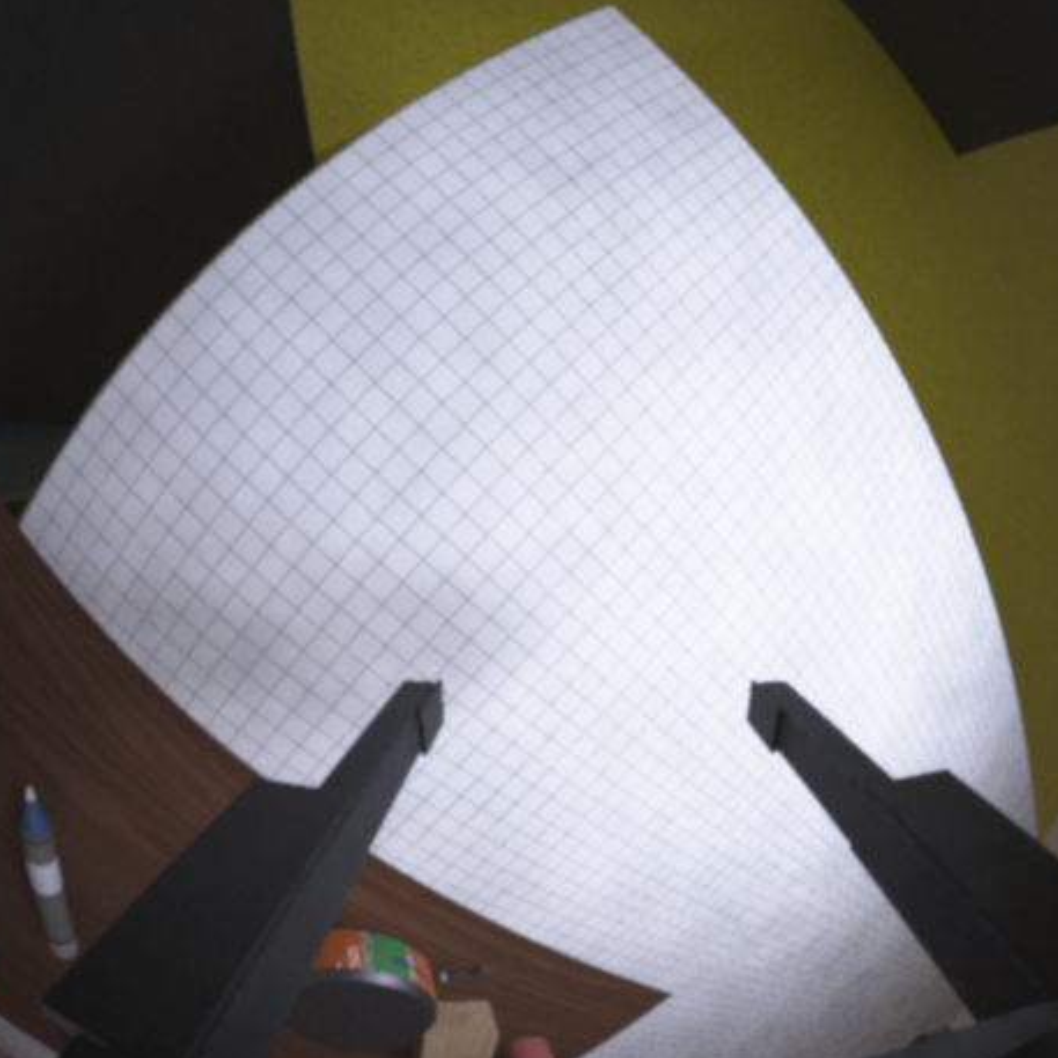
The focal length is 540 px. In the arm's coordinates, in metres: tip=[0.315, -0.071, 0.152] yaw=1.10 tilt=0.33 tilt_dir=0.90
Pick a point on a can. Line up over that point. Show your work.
Can: pixel (364, 994)
Where the gripper would land: (526, 622)
Gap right in the picture ≈ -0.094 m
Gap up in the picture ≈ -0.171 m
Picture right, in the arm's axes = (cos(yaw), sin(yaw)) = (cos(1.10), sin(1.10)) = (0.454, 0.891)
Picture up, in the arm's axes = (-sin(yaw), cos(yaw)) = (-0.891, 0.454)
Move = gap right × picture right + gap up × picture up = -0.094 × (0.454, 0.891) + (-0.171) × (-0.891, 0.454) = (0.110, -0.161) m
New position = tip + move = (0.315, -0.071) + (0.110, -0.161) = (0.425, -0.232) m
Distance to move = √(0.110² + (-0.161)²) = 0.195 m
Lined up to begin with (within 0.02 m)? 0.195 ≥ 0.02, so no
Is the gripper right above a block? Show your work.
Block: pixel (454, 1047)
Where the gripper would land: (526, 622)
Gap right in the picture ≈ -0.058 m
Gap up in the picture ≈ -0.253 m
Picture right, in the arm's axes = (cos(yaw), sin(yaw)) = (cos(1.10), sin(1.10)) = (0.454, 0.891)
Picture up, in the arm's axes = (-sin(yaw), cos(yaw)) = (-0.891, 0.454)
Move = gap right × picture right + gap up × picture up = -0.058 × (0.454, 0.891) + (-0.253) × (-0.891, 0.454) = (0.199, -0.167) m
New position = tip + move = (0.315, -0.071) + (0.199, -0.167) = (0.514, -0.238) m
Distance to move = √(0.199² + (-0.167)²) = 0.260 m
Lined up (within 0.02 m)? 0.260 ≥ 0.02, so no
